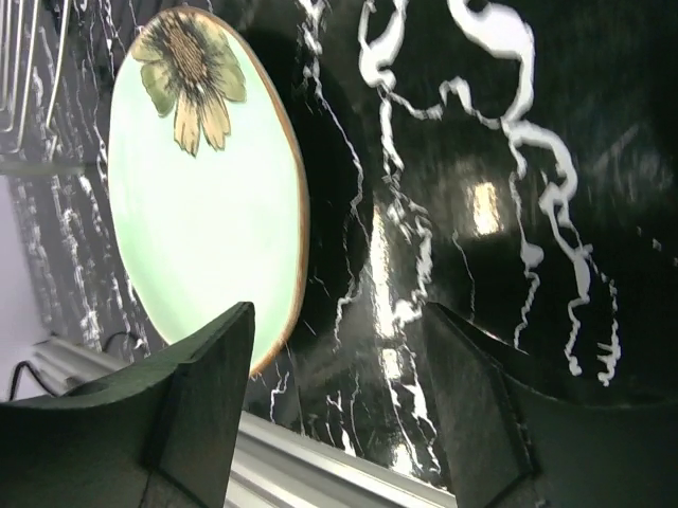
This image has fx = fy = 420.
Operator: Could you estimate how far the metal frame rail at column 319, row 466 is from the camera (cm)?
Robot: 22.7 centimetres
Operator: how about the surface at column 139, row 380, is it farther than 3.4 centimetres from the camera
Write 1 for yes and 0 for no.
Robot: 1
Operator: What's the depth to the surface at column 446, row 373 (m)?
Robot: 0.118 metres
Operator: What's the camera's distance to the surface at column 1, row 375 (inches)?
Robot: 26.1 inches
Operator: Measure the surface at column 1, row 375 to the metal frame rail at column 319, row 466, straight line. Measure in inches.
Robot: 27.4 inches
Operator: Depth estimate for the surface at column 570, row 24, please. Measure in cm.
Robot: 11.5 centimetres
